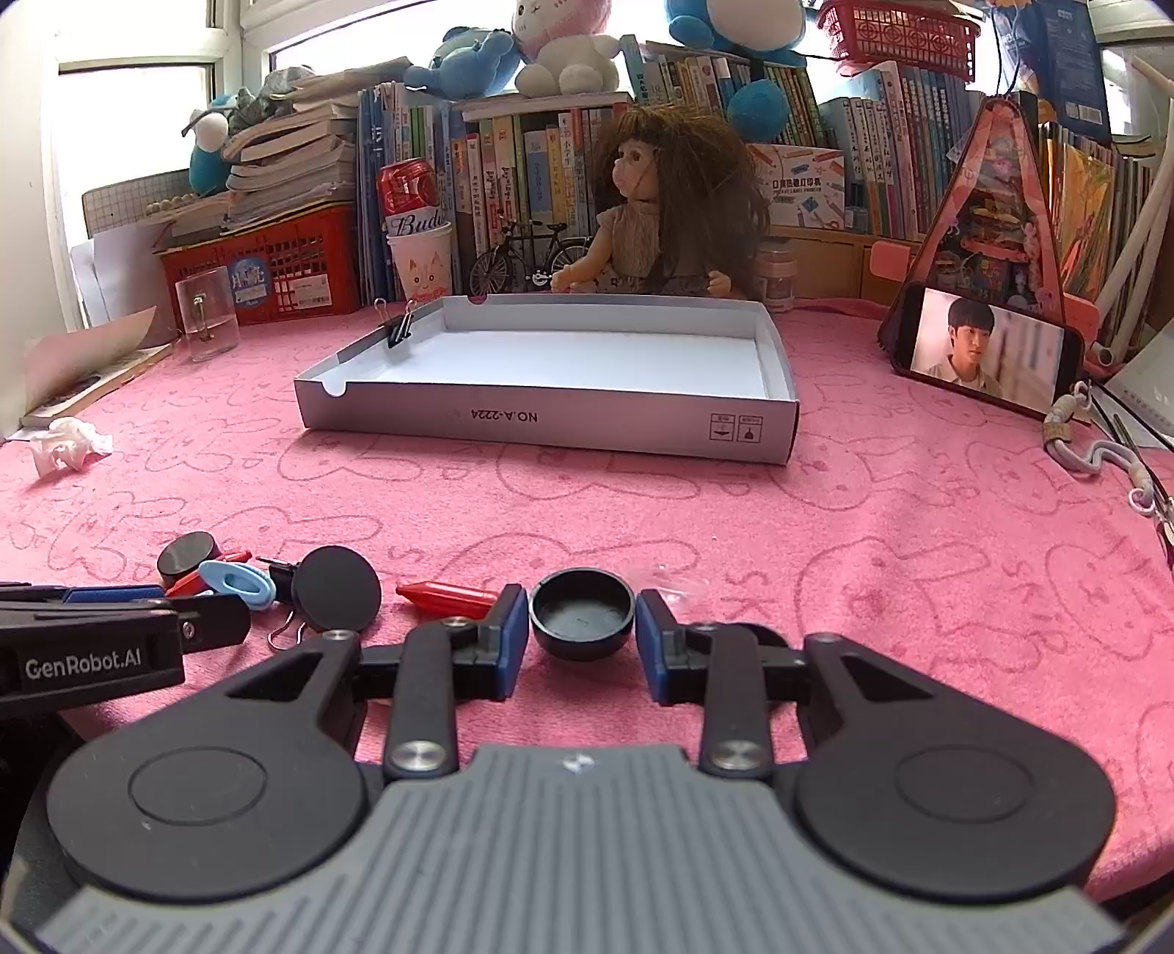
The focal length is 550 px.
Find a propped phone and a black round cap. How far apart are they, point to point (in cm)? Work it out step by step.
Propped phone: at (982, 352), depth ≈ 33.8 cm
Black round cap: at (582, 612), depth ≈ 15.8 cm
Offset in the image plane ≈ 34.2 cm
Depth offset = 33.8 - 15.8 = 18.0 cm
Total distance = √(offset in the image plane² + depth offset²) = √(34.2² + 18.0²) = 38.6 cm
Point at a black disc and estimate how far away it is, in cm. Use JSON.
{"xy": [337, 588], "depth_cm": 17.8}
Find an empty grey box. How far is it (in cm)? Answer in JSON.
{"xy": [544, 425], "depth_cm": 28.7}
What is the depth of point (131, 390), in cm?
47.1
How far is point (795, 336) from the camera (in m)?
0.471
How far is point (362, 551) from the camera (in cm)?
22.2
